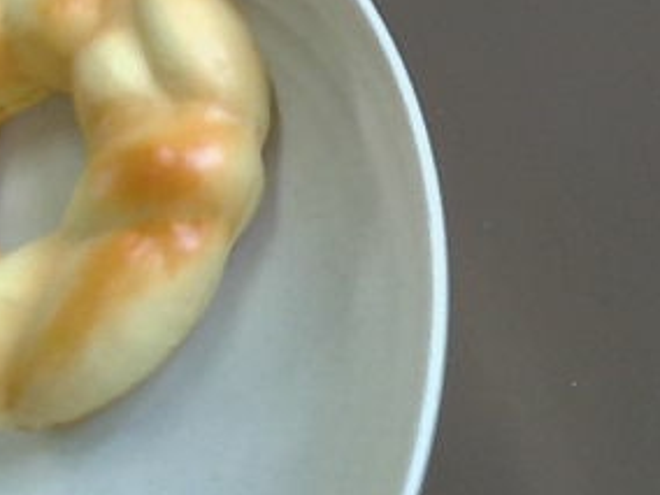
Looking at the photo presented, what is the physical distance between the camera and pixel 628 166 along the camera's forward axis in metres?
0.30

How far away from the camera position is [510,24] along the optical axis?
1.026 ft

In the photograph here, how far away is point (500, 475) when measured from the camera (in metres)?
0.32

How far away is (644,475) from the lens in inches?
11.90

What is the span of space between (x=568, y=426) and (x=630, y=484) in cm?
2.3

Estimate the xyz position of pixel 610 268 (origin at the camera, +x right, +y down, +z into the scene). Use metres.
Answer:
(0.080, 0.007, 0.303)

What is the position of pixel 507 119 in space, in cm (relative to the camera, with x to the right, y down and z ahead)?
(5.2, -3.8, 31.4)

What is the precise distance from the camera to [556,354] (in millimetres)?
312

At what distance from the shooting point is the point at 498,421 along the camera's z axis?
1.052 ft

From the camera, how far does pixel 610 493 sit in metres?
0.31

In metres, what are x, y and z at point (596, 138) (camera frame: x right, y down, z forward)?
(0.076, -0.031, 0.303)

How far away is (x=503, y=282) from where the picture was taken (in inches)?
12.50

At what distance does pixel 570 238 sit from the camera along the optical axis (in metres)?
0.31
